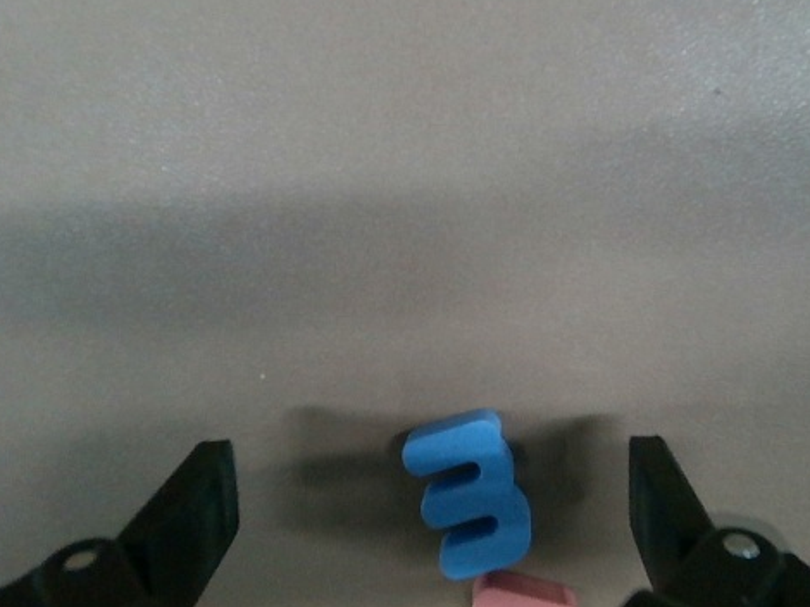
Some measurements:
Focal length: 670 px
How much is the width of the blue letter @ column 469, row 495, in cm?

About 2.4 centimetres.

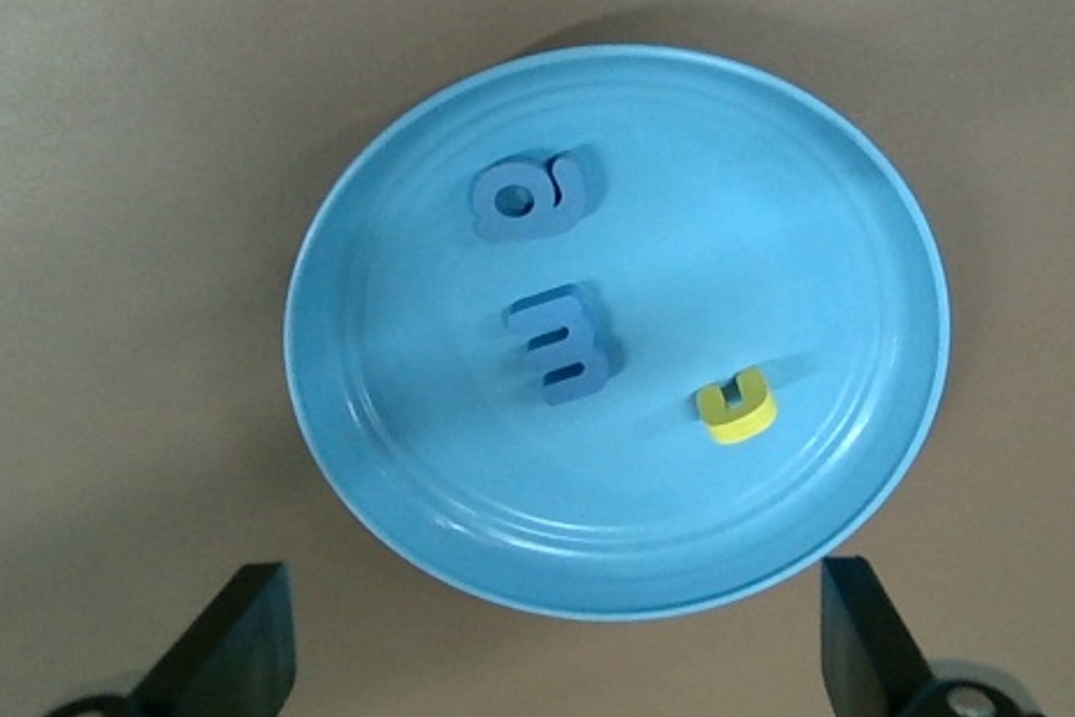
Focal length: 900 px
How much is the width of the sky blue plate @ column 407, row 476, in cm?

About 19.5 centimetres.

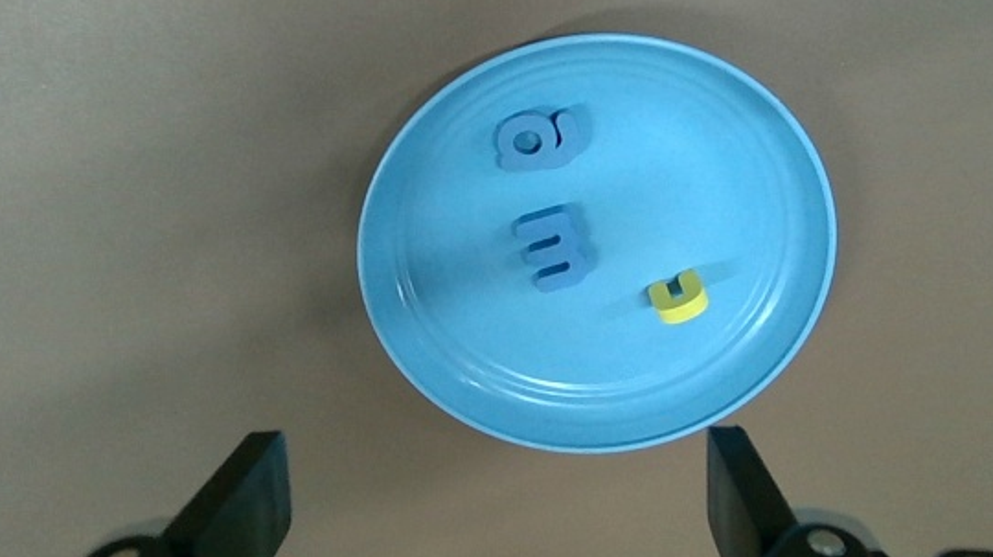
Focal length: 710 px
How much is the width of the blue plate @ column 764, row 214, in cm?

About 19.6 centimetres.

